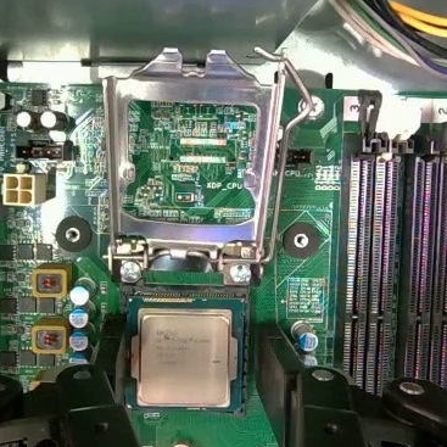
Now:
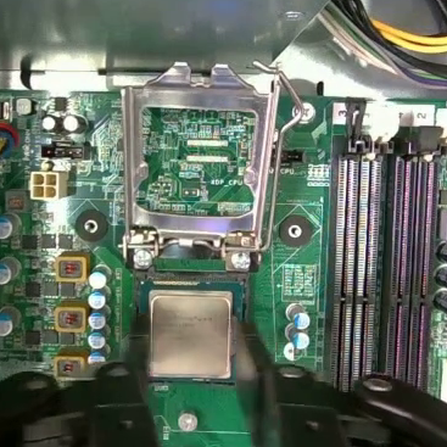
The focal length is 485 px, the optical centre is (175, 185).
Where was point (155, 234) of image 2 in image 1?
[144, 244]
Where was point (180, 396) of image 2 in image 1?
[173, 424]
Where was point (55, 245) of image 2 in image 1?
[33, 256]
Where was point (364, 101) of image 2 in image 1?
[380, 95]
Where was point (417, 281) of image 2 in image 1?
[438, 297]
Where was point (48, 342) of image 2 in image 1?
[25, 364]
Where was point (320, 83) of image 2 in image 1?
[329, 75]
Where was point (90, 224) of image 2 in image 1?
[72, 233]
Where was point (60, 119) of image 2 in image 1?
[37, 115]
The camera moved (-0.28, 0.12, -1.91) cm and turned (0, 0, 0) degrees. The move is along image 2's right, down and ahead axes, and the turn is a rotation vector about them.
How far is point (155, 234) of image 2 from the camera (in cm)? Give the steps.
Match in image 1: (144, 244)
Lens distortion: small
Corrected for the turn = (144, 244) rotated by (0, 0, 0) degrees = (144, 244)
Shift in x = 144 - 155 = -11 px
Pixels from centre = 144 - 175 = -31 px
Depth = (focal length · move right - pixels from centre · move ahead) / shift = (485 · (-0.28) - (-31) · (-1.91)) / (-11) = (-135.8 - 59.21) / (-11) = -195.01 / (-11) = 17.7 cm
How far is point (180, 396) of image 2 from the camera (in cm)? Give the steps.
Match in image 1: (173, 424)
Lens distortion: small
Corrected for the turn = (173, 424) rotated by (0, 0, 0) degrees = (173, 424)
Shift in y = 424 - 396 = 28 px
Pixels from centre = 424 - 185 = 239 px
Depth = (focal length · move down - pixels from centre · move ahead) / shift = (485 · 0.12 - 239 · (-1.91)) / 28 = (58.2 - (-456.49)) / 28 = 514.69 / 28 = 18.4 cm
